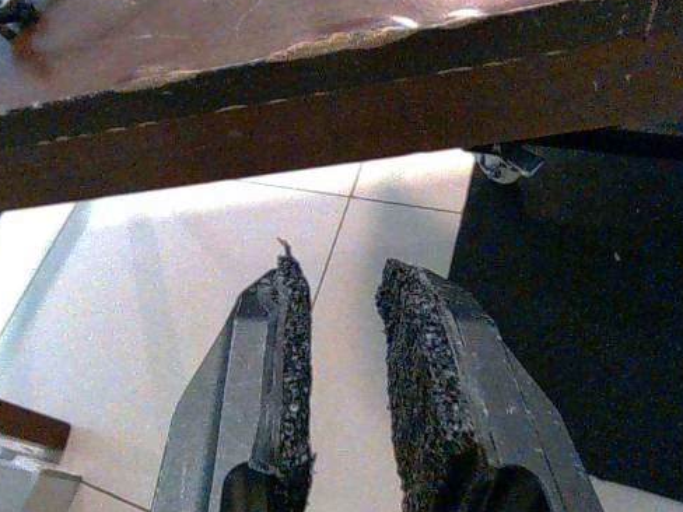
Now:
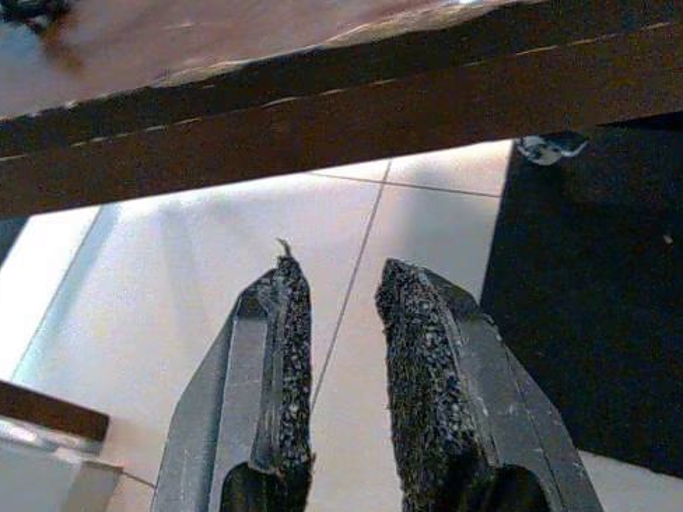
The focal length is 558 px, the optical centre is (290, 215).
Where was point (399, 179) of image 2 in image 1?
[365, 194]
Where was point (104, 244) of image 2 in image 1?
[71, 251]
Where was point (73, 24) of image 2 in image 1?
[42, 31]
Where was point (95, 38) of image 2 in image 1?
[63, 45]
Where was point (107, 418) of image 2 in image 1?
[68, 427]
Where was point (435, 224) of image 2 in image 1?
[399, 238]
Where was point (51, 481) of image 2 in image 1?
[7, 490]
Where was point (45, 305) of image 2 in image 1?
[8, 312]
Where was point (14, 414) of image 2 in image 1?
out of view
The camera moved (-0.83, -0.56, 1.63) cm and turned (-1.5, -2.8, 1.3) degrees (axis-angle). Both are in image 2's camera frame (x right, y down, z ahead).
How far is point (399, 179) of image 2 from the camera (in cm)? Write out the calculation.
In image 1: (365, 194)
Lens distortion: small
Corrected for the turn = (365, 194) rotated by (1.5, 2.8, -1.3) degrees = (392, 177)
Shift in x = 392 - 399 = -7 px, too small to triangulate
Depth by eye ≈ 95.0 cm
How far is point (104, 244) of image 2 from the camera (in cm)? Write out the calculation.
In image 1: (71, 251)
Lens distortion: small
Corrected for the turn = (71, 251) rotated by (1.5, 2.8, -1.3) degrees = (103, 240)
Shift in y = 240 - 244 = -4 px, too small to triangulate
Depth by eye ≈ 115.4 cm
